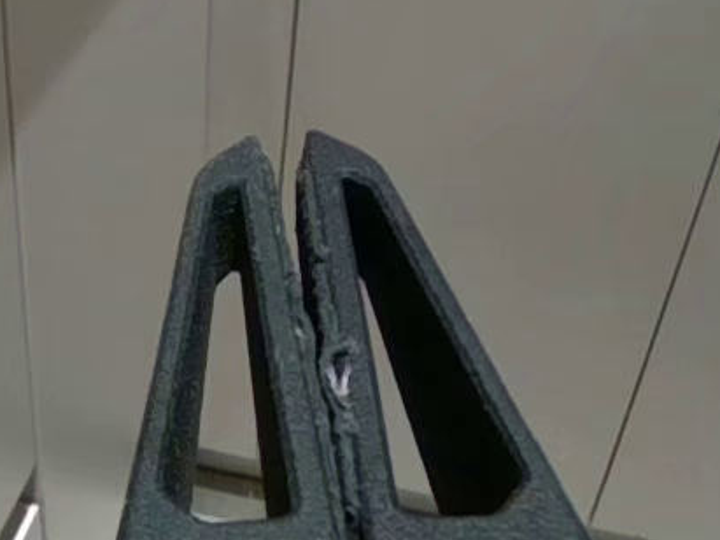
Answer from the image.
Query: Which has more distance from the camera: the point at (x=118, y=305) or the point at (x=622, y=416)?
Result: the point at (x=622, y=416)
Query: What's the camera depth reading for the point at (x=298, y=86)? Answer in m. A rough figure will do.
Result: roughly 0.86 m
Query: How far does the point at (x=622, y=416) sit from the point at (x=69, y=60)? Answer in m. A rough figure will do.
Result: roughly 0.65 m
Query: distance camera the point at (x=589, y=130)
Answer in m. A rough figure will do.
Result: roughly 0.85 m
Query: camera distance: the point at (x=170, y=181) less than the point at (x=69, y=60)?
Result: nope
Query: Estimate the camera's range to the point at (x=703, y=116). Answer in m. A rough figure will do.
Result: roughly 0.83 m
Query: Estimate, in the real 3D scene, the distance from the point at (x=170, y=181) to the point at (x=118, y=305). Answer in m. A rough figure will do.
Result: roughly 0.10 m
